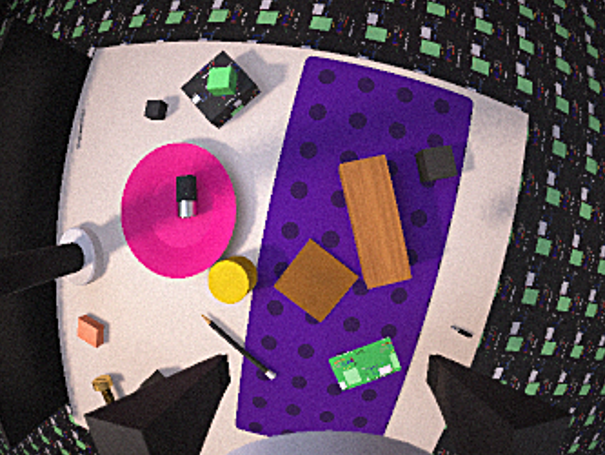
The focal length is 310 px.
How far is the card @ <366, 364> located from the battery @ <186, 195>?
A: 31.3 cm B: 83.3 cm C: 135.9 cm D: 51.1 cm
A
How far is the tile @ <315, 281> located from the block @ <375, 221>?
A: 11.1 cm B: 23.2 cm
A
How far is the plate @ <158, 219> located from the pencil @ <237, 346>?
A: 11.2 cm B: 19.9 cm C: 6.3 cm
B
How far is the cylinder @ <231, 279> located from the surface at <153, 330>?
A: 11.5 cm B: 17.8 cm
B
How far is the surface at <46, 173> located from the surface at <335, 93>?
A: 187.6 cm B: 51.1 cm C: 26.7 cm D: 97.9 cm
B
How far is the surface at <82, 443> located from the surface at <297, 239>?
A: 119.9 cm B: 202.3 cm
B
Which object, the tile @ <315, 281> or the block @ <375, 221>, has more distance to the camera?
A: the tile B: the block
A
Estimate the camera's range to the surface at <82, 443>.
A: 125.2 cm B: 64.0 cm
A
